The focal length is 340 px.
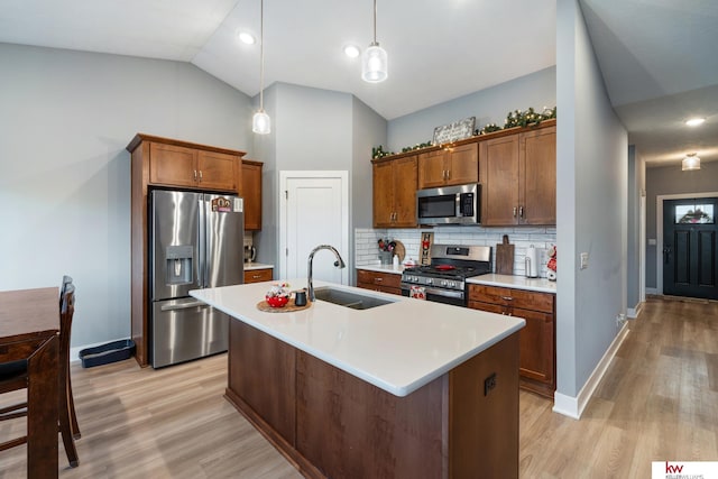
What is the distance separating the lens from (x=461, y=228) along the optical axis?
396 centimetres

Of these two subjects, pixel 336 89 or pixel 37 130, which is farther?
pixel 336 89

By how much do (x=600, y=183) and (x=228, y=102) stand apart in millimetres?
4304

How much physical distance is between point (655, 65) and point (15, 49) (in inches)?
225

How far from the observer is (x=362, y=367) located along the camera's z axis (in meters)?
1.09

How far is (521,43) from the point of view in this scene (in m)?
3.02

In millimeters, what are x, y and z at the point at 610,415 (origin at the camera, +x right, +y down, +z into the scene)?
(1780, 1245, 2385)

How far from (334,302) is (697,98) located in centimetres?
384

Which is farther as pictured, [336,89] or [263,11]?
[336,89]

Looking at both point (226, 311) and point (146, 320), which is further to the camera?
point (146, 320)

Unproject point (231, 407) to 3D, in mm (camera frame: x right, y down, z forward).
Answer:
(-955, 1262, 2531)

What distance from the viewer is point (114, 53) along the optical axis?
3.60m

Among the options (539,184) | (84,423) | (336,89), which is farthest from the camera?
(336,89)

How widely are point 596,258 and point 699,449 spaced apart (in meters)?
1.38

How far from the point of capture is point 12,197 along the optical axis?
3.14 metres

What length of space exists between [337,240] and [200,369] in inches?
80.9

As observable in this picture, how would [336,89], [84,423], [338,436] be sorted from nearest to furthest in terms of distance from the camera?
[338,436] < [84,423] < [336,89]

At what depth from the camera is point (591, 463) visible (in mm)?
1894

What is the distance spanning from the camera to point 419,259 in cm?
436

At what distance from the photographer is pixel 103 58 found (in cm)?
356

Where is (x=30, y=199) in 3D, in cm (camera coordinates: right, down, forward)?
(-313, -38, 321)

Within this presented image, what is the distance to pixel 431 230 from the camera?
4.25 m

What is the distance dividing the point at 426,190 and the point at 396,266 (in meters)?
1.04
